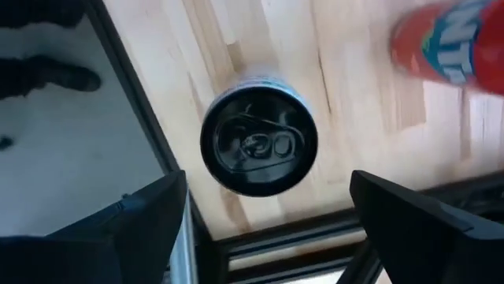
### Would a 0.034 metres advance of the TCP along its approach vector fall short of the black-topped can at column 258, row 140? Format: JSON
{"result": false}

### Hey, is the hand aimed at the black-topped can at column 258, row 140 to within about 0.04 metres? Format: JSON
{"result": true}

